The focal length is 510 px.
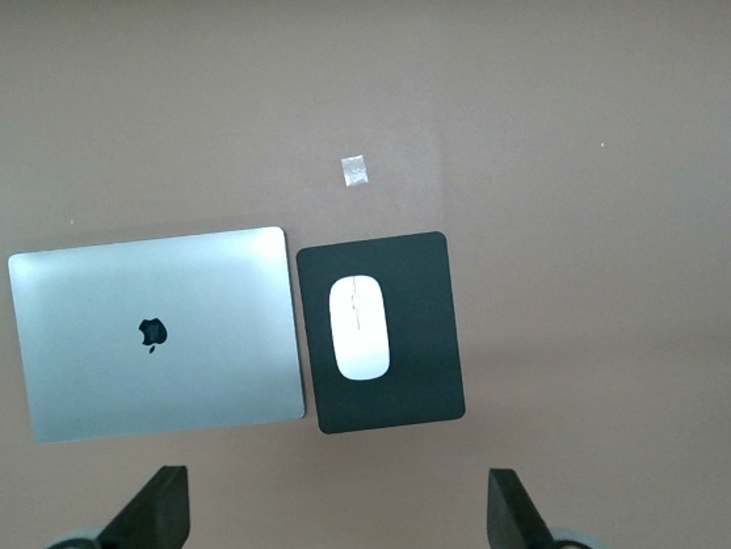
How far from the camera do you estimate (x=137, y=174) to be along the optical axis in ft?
1.804

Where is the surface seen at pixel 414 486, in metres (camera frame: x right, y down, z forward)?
(0.054, 0.236, 0.558)

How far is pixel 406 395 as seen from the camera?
55.3cm

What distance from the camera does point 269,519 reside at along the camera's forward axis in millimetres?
563

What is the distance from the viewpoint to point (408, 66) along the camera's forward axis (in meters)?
0.537

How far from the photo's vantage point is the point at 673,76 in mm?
530

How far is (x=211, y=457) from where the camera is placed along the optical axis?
56.2 centimetres

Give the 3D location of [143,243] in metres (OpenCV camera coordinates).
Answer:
(-0.236, -0.033, 0.545)

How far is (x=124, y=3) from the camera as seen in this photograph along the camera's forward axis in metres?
0.542

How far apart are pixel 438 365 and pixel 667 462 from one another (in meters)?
0.277

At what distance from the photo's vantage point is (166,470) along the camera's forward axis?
144 millimetres

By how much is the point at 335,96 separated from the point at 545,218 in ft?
0.844

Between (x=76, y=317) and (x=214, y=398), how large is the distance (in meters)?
0.173

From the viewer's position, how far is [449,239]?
544mm

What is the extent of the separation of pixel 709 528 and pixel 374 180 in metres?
0.536

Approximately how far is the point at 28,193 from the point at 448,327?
1.567ft

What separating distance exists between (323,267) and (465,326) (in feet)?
0.543

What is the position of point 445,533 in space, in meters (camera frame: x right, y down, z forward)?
(0.090, 0.291, 0.559)
